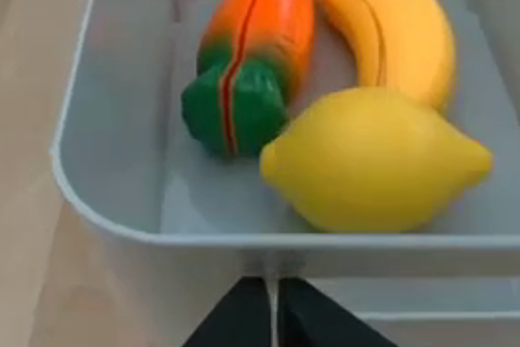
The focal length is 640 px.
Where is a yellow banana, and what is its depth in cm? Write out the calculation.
Location: (393, 16)
Opposite edges: (350, 52), (440, 4)
Span in the image = sqrt((440 - 350)**2 + (52 - 4)**2) = 102 px
Real span ~ 3.3 cm
Distance from the camera = focal length * real span / span in the image = 640 * 3.3 / 102 = 20.7 cm
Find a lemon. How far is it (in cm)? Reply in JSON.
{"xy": [371, 161], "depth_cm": 17.2}
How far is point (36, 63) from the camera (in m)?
0.259
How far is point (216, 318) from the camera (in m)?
0.088
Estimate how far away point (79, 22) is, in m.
0.276
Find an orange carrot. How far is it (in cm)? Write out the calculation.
Location: (254, 32)
Opposite edges: (202, 39), (303, 79)
Span in the image = sqrt((303 - 202)**2 + (79 - 39)**2) = 109 px
Real span ~ 3.7 cm
Distance from the camera = focal length * real span / span in the image = 640 * 3.7 / 109 = 21.7 cm
